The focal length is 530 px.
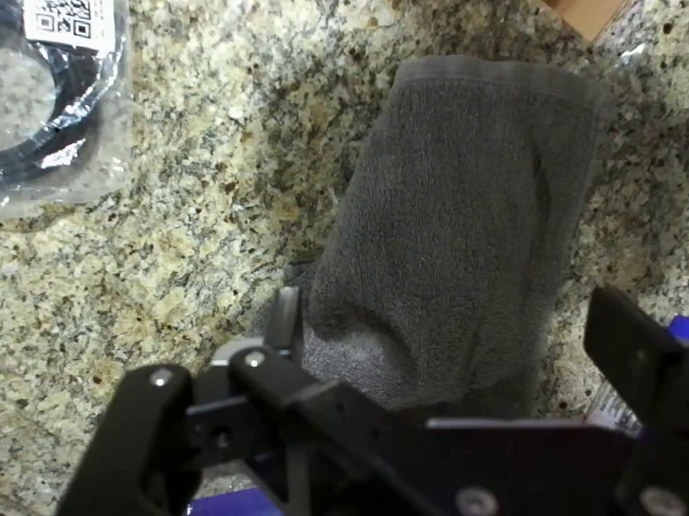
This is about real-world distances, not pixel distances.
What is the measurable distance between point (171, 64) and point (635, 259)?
1.259 ft

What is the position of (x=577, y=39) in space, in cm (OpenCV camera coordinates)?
(17.1, -16.1, 38.6)

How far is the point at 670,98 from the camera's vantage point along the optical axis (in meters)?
0.399

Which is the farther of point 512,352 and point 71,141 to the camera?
point 512,352

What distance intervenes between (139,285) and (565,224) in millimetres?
325

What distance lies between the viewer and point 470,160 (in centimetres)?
34.7

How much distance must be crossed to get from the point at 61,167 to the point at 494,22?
325 mm

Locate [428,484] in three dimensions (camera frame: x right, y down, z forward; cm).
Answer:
(1.1, 3.1, 7.2)

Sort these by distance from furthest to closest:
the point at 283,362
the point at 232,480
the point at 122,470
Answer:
the point at 232,480 → the point at 283,362 → the point at 122,470

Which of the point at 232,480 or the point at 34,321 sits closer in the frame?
the point at 34,321

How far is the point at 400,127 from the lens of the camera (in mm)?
342

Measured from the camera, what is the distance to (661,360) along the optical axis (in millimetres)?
125

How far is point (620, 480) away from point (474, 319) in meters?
0.278

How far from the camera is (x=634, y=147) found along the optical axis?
0.404m

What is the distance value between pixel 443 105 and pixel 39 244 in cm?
30.4

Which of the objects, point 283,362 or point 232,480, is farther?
point 232,480

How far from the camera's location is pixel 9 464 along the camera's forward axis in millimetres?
373

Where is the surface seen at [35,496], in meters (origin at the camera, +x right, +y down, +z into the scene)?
(-0.211, 0.163, 0.362)

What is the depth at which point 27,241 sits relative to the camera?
0.385m

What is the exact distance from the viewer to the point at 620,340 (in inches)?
5.53

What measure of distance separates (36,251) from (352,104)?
255mm

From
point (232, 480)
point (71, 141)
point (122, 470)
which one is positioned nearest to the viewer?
point (122, 470)

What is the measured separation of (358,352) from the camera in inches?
13.07
